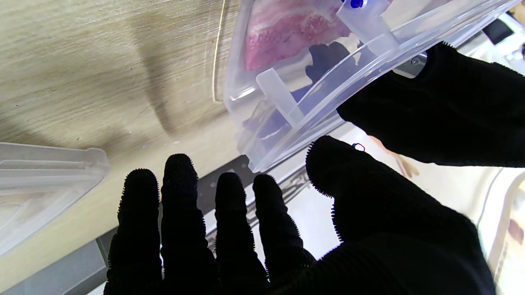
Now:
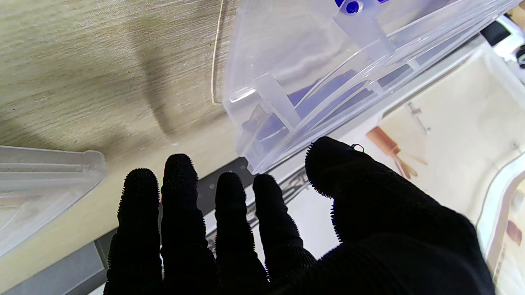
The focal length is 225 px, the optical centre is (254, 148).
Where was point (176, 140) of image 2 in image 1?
[178, 138]
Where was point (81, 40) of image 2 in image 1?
[84, 36]
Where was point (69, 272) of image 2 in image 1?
[70, 270]
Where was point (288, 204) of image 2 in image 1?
[288, 203]
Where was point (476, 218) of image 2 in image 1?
[477, 218]
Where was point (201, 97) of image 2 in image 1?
[203, 95]
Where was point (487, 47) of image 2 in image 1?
[490, 46]
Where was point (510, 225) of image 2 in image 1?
[511, 224]
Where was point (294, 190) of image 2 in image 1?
[295, 189]
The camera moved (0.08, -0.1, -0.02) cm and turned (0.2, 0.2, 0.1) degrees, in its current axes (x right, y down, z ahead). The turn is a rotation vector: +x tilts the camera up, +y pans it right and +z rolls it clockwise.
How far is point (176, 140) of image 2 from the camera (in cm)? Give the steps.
In image 1: (178, 138)
Lens distortion: small
Without the rotation = (178, 138) rotated by (-0.2, -0.2, -0.1) degrees = (177, 139)
Disparity in x = 177 − 176 = 1 px, too small to triangulate
Depth ≈ 21.3 cm
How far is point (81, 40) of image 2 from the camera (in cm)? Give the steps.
In image 1: (84, 36)
Lens distortion: small
Without the rotation = (84, 36) rotated by (-0.2, -0.2, -0.1) degrees = (83, 37)
Disparity in y = 37 − 40 = -3 px, too small to triangulate
Depth ≈ 8.1 cm
